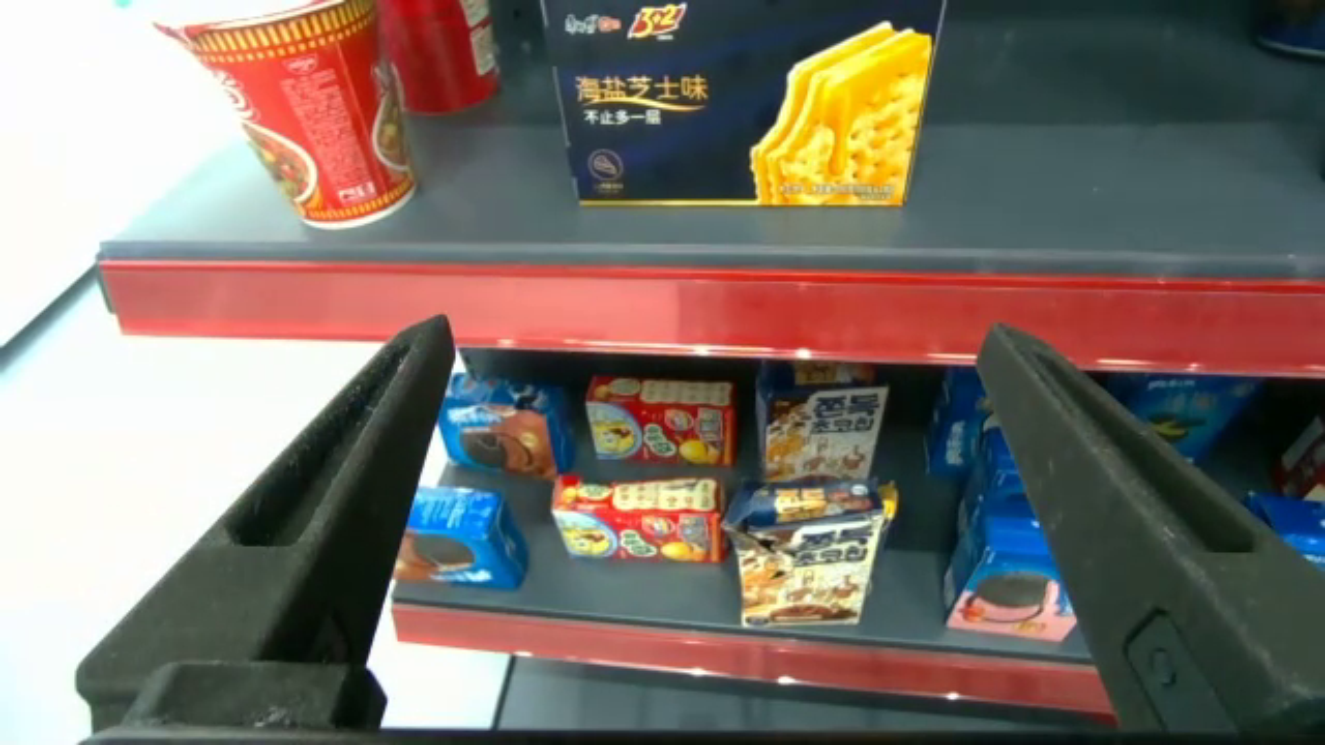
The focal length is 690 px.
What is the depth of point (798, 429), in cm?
61.1
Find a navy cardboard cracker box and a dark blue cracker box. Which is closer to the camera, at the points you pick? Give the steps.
Navy cardboard cracker box: at (742, 102), depth: about 29.7 cm
Dark blue cracker box: at (462, 545), depth: about 59.5 cm
Depths: 29.7 < 59.5
Closer to the camera: navy cardboard cracker box
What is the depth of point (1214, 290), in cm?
27.9
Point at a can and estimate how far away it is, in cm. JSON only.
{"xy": [297, 63], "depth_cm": 29.5}
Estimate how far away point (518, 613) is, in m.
0.630
